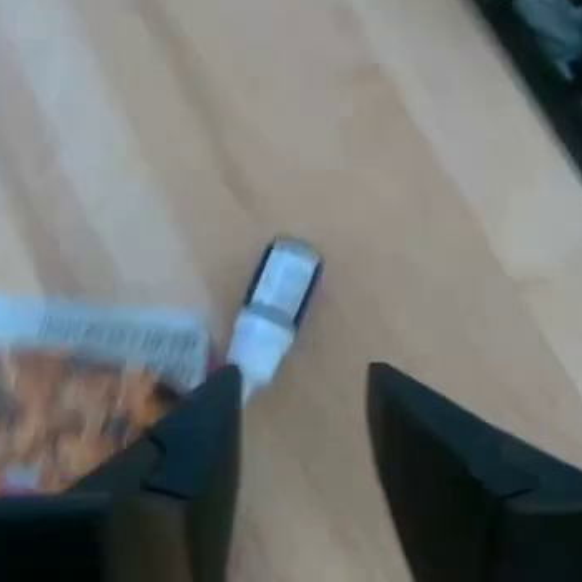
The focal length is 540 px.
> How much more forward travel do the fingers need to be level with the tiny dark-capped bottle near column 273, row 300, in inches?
1.9
